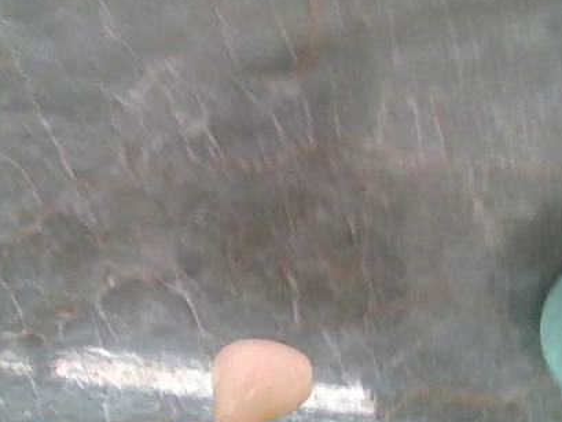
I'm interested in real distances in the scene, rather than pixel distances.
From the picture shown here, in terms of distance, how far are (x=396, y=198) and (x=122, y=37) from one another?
68mm

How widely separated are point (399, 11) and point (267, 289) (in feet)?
0.212

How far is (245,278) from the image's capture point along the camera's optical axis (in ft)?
0.405

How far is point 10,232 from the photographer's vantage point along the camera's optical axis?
0.403ft

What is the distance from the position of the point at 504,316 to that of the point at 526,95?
0.048 metres

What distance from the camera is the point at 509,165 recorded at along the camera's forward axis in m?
0.117

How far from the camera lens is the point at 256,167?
119 millimetres

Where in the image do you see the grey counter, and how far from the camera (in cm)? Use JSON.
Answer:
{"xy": [66, 134], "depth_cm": 11.8}

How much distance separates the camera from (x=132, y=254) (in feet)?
0.404

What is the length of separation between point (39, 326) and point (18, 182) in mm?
36

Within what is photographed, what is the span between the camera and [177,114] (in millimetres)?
117

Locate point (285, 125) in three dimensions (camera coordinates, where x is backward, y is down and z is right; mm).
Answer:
(-117, -18, 1)

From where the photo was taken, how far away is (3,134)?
0.390 feet

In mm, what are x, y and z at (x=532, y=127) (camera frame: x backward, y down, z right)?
(-116, -17, 51)

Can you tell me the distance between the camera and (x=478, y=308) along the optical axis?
4.86 inches
